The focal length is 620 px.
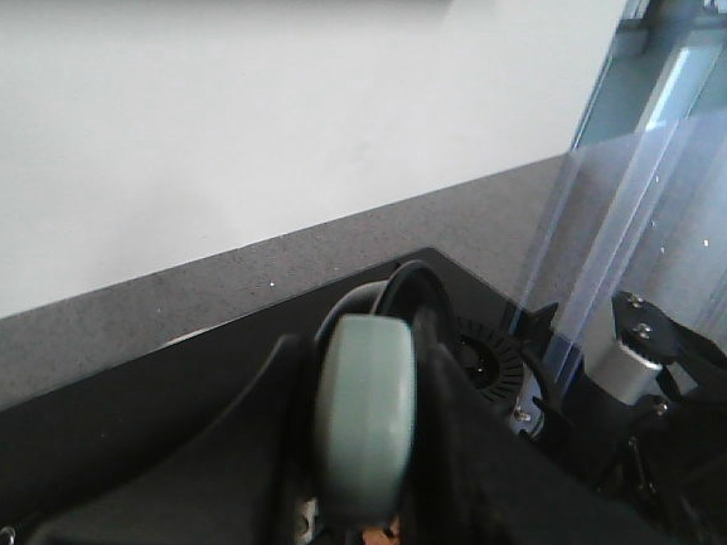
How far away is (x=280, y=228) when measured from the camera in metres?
0.71

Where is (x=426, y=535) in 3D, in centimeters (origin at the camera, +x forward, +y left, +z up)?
(8.9, -0.9, -3.7)

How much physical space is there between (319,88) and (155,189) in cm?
19.3

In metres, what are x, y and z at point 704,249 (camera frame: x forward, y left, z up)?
(0.875, -0.482, 0.032)

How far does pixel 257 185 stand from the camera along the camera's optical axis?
64.7 centimetres

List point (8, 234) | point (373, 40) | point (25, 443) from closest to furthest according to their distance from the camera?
1. point (25, 443)
2. point (8, 234)
3. point (373, 40)

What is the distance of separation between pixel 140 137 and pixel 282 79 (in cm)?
14.7

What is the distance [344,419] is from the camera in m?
0.09

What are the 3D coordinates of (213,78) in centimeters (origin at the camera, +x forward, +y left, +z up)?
(53.7, 13.2, 17.0)

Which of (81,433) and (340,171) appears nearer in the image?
(81,433)

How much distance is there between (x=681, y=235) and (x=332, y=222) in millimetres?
516

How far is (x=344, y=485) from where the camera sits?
0.299 ft

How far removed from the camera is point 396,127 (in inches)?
29.20

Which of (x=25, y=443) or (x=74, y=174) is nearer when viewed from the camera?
(x=25, y=443)

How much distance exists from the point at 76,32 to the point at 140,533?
469 mm

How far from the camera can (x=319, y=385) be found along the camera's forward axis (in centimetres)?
10.0

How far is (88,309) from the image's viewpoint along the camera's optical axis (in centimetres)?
56.2

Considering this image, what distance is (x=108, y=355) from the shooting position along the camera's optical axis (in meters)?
0.52

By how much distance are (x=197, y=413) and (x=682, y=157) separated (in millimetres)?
1040

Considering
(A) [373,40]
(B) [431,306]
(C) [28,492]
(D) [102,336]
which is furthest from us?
(A) [373,40]

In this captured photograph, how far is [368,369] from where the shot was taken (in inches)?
3.89

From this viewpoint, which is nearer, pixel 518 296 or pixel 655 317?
pixel 655 317
